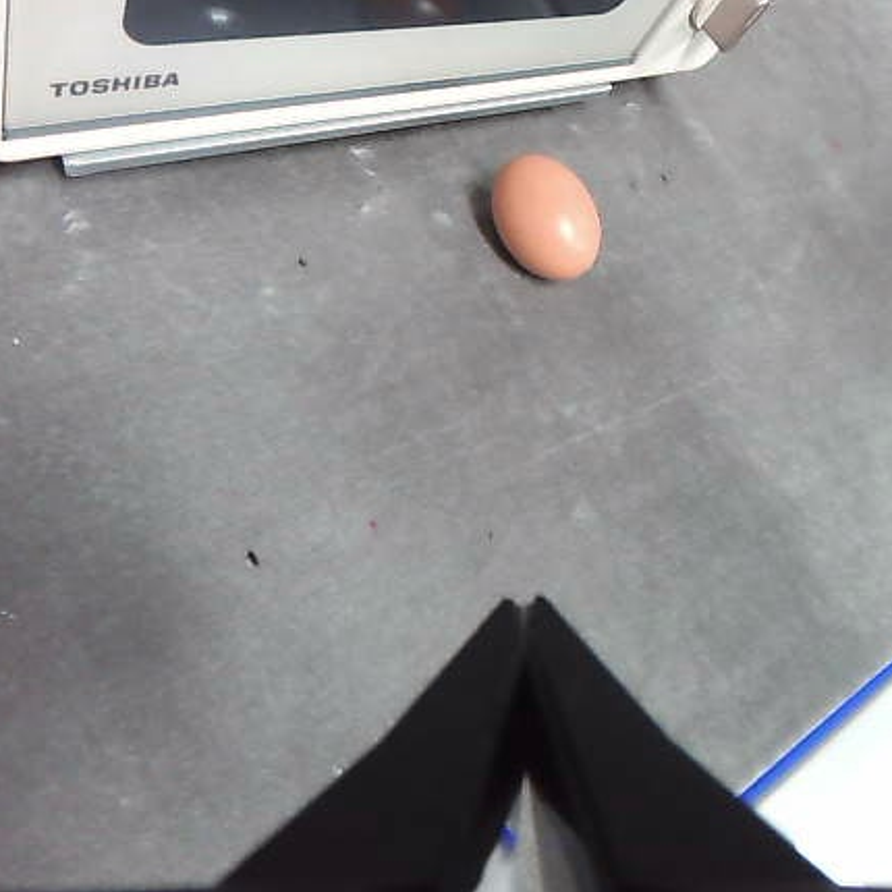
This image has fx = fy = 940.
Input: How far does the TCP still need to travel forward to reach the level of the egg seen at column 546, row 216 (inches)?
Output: 11.8 in
